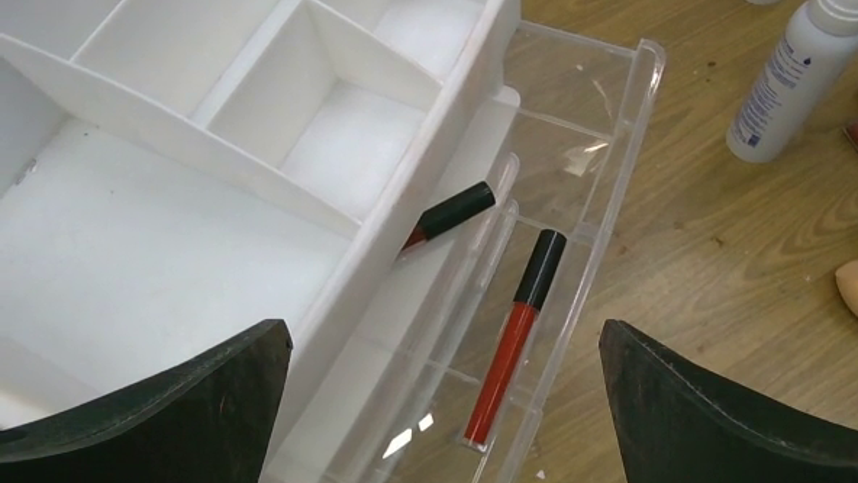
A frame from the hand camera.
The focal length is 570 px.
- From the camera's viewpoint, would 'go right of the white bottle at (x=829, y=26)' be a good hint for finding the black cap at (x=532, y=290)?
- no
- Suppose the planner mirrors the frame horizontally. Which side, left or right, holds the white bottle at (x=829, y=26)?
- left
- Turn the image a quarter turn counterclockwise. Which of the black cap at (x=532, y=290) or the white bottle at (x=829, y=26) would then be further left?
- the white bottle
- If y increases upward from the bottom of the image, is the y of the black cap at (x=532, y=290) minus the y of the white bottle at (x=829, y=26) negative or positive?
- negative
